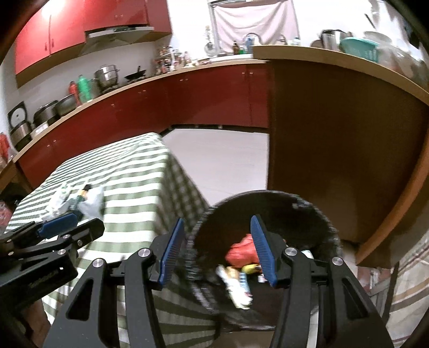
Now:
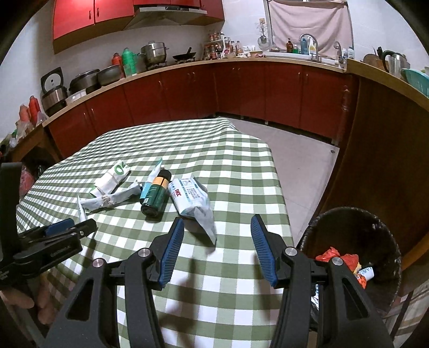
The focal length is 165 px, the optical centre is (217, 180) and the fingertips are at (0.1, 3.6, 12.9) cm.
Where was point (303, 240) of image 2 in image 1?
[195, 228]
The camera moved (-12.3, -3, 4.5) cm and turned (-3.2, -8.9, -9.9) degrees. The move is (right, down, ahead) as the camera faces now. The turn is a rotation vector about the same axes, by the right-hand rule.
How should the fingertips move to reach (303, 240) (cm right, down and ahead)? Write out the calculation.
Match in image 1: (195, 228)
Lens distortion: too large to triangulate
Depth by eye ≈ 19.5 cm
Right of the camera ≈ 11.9 cm
Down from the camera ≈ 8.3 cm
From the fingertips = (right, down, depth) − fingertips = (11.9, 8.3, 19.5) − (0.1, 3.6, 12.9) = (11.8, 4.7, 6.6) cm
Between the fingers? no
